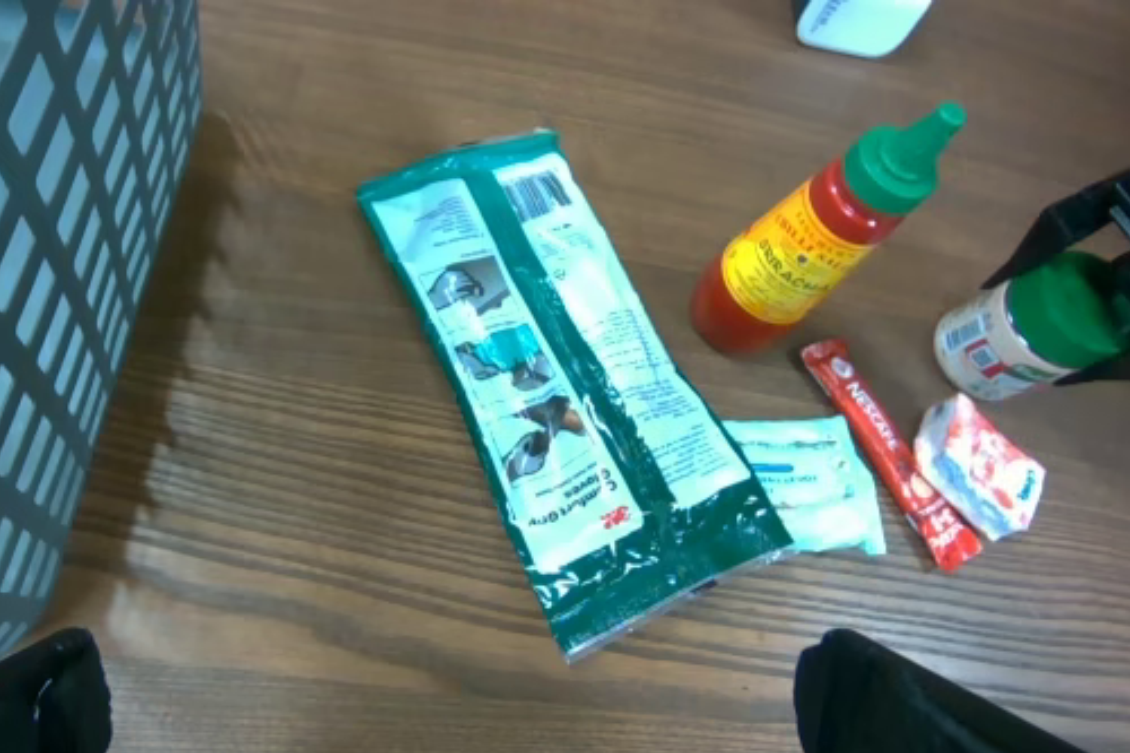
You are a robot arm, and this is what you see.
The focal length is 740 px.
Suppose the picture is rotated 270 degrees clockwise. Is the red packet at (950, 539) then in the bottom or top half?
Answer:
top
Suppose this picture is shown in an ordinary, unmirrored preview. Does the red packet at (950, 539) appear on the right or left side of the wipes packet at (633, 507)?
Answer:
right
